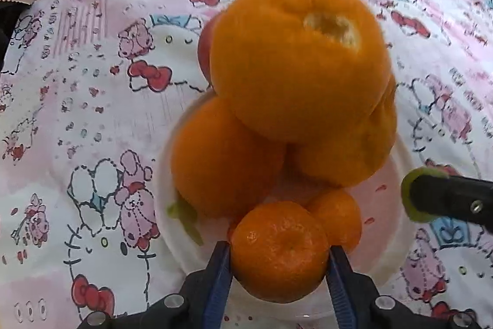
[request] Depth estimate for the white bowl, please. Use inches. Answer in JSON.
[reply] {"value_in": 7.0}
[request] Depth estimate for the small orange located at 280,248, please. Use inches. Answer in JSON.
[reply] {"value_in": 4.0}
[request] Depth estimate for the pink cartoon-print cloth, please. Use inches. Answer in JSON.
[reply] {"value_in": 8.7}
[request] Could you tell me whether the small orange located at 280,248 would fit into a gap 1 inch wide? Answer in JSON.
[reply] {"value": false}
